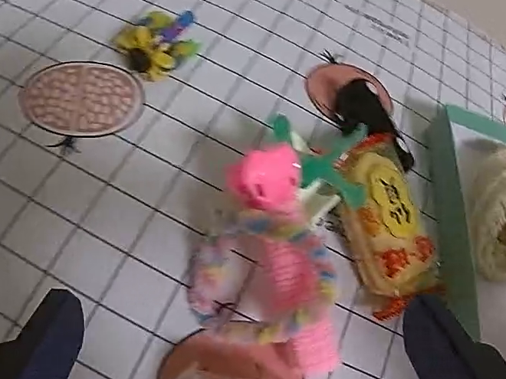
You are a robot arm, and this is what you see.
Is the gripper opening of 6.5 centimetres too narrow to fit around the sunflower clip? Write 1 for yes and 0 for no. 0
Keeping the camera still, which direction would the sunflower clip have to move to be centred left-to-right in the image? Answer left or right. Right
